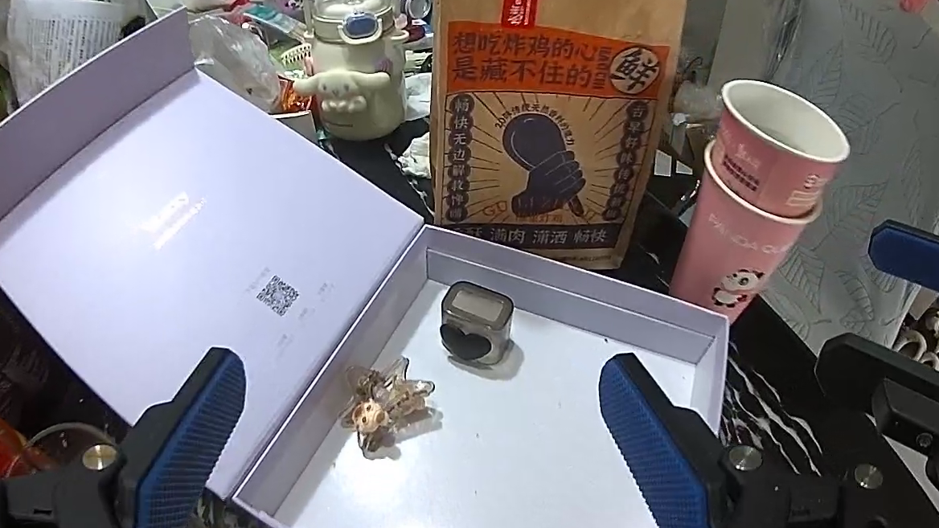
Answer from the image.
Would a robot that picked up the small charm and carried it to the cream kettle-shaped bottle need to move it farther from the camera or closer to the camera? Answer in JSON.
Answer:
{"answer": "farther"}
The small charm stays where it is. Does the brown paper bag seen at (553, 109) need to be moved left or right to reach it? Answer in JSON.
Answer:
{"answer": "left"}
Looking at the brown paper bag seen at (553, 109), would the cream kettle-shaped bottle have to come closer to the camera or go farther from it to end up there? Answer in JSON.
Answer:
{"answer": "closer"}
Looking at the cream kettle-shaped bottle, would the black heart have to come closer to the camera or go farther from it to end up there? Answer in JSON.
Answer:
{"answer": "farther"}
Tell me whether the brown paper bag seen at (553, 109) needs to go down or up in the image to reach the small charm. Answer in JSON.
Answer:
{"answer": "down"}
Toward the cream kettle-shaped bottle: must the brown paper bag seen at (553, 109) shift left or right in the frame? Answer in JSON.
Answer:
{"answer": "left"}
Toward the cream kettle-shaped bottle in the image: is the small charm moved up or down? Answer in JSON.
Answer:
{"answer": "up"}
